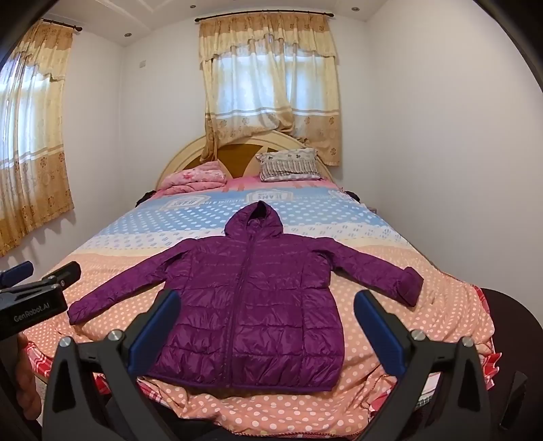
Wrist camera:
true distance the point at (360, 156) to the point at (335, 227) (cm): 161.1
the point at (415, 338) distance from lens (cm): 6.3
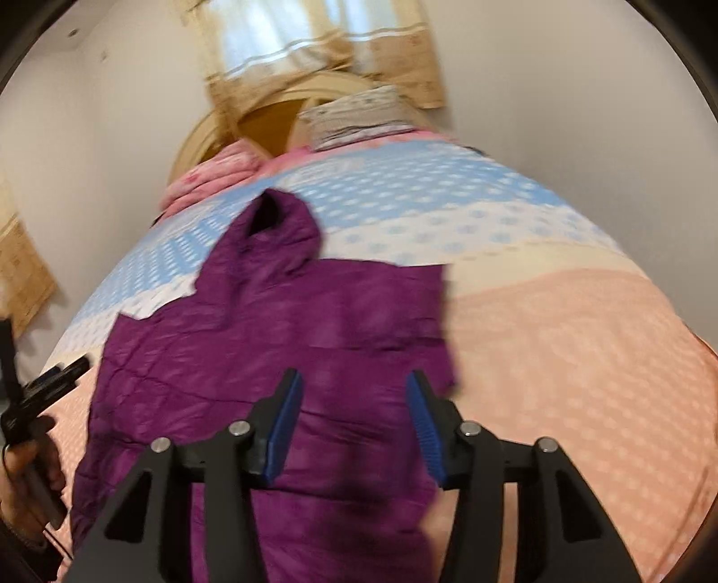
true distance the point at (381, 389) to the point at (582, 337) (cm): 21.0
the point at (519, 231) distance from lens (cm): 35.5
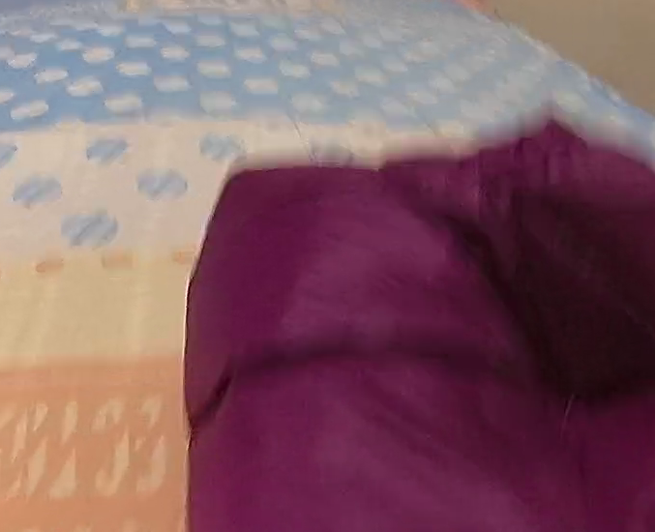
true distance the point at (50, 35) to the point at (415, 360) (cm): 63.1
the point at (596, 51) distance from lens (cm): 181.5
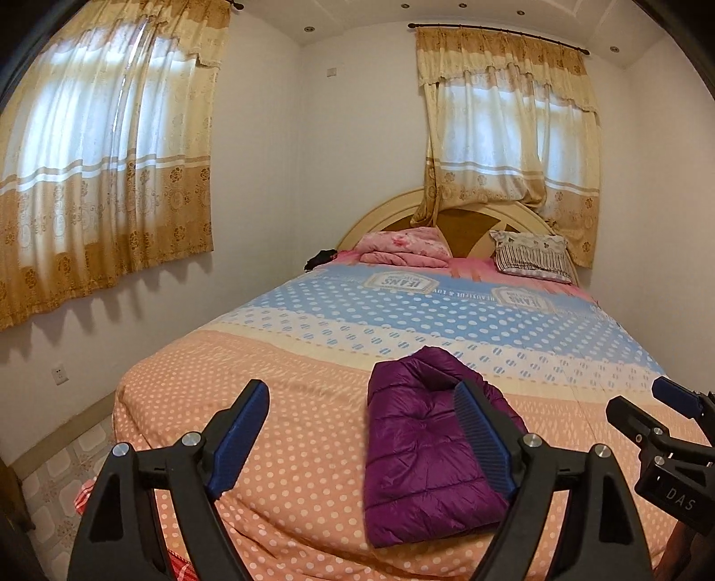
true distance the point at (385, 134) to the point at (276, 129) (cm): 89.6
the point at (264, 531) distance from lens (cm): 24.7
